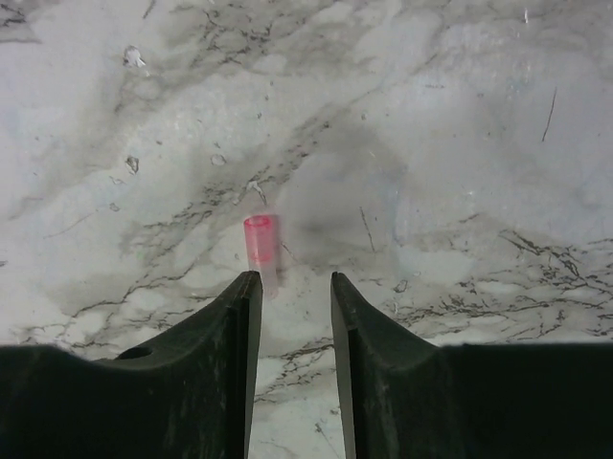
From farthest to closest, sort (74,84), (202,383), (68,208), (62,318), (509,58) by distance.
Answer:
(62,318)
(68,208)
(74,84)
(509,58)
(202,383)

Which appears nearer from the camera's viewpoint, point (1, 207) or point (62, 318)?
point (1, 207)

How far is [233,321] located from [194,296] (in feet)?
0.333

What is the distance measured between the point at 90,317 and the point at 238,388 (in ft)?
0.476

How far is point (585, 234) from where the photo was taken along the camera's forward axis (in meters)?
0.160

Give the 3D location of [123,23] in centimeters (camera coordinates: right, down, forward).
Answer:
(-7.6, -8.5, 15.1)

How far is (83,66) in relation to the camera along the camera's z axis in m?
0.159

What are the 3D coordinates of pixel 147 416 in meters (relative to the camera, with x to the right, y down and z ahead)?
(-0.024, 0.028, 0.056)

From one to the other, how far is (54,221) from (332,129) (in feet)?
0.489

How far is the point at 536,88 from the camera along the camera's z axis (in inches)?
5.57

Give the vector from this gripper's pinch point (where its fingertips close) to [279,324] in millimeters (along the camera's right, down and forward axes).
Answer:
(-10, 29, 47)

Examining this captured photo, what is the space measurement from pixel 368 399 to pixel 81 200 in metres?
0.175

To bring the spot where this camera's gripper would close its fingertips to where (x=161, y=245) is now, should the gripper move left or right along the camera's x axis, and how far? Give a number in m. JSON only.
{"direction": "left", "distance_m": 0.068}

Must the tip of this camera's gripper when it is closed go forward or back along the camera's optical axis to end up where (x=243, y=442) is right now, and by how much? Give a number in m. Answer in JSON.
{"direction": "back", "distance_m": 0.033}

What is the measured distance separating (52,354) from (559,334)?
0.679ft

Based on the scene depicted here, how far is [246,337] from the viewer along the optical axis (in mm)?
121

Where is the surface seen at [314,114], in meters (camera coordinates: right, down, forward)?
(0.002, -0.049, 0.155)

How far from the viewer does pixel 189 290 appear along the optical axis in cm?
19.5

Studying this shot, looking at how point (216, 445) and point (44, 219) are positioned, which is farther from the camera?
point (44, 219)

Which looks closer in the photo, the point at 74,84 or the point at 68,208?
the point at 74,84

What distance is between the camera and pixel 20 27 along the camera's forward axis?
156 millimetres

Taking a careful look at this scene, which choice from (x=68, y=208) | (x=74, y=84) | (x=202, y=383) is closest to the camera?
(x=202, y=383)

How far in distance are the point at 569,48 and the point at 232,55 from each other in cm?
12.7

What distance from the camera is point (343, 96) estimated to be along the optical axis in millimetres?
151

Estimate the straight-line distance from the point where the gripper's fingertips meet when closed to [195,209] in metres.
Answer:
0.063

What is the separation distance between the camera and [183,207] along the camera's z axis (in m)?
0.178

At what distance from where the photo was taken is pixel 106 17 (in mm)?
151
